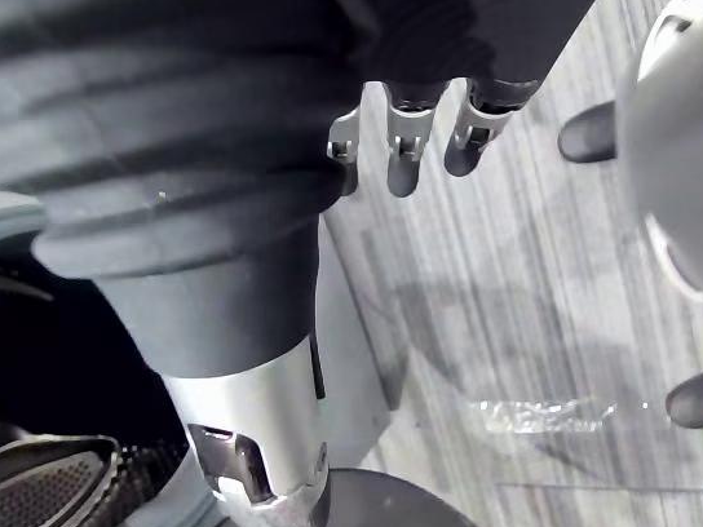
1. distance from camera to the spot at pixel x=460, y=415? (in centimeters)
65.4cm
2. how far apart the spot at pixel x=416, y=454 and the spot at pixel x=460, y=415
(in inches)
4.8in
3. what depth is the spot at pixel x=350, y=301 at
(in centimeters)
65.6cm
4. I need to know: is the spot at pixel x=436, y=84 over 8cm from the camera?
Yes
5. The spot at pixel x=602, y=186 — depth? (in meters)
0.513m
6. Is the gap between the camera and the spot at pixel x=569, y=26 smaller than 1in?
No
